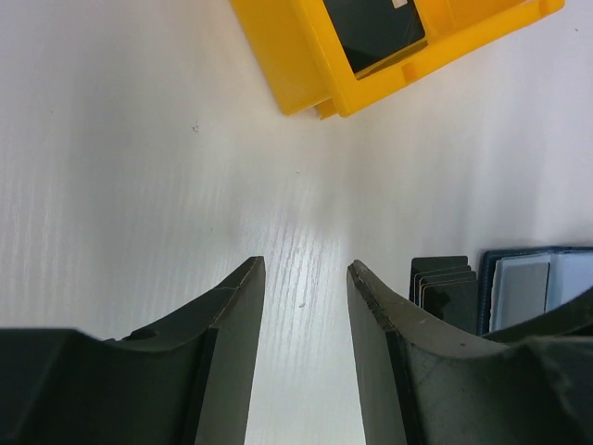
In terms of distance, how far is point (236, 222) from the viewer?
201mm

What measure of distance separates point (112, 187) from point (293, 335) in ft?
0.429

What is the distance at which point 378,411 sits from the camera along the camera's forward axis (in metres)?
0.088

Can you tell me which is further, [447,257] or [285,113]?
[447,257]

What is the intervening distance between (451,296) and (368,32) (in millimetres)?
191

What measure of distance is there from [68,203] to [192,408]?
14.5 centimetres

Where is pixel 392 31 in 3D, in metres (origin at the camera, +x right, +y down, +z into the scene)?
(0.057, -0.120, 0.225)

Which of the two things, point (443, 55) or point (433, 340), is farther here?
point (443, 55)

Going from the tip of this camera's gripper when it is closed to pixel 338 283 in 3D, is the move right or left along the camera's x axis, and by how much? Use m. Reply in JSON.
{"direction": "right", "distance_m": 0.023}

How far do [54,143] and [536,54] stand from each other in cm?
33.6

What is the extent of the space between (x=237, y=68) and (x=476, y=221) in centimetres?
20.2

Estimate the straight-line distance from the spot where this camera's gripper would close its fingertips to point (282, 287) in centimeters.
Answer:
7.0

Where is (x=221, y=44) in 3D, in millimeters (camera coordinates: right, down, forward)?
(-42, -94, 190)

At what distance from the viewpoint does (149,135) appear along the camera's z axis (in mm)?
180

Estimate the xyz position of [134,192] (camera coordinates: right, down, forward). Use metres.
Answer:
(-0.083, -0.015, 0.180)

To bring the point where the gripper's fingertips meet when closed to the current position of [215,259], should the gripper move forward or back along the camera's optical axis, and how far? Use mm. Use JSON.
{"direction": "forward", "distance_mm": 50}

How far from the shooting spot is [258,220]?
0.677ft

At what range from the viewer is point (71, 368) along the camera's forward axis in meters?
0.036

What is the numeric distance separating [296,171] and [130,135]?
0.090 m

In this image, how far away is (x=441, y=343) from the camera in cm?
6.9

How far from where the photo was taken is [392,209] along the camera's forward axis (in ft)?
0.792

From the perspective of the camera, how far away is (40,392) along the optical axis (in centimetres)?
3.2

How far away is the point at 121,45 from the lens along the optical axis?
17.2 cm

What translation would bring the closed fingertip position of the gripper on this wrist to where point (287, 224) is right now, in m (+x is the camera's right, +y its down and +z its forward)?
(-0.009, -0.018, 0.064)

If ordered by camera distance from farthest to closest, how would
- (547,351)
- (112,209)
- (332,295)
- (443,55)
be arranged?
(332,295)
(112,209)
(443,55)
(547,351)

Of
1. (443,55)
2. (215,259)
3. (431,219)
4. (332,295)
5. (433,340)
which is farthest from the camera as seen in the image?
(431,219)

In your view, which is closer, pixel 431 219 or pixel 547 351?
pixel 547 351
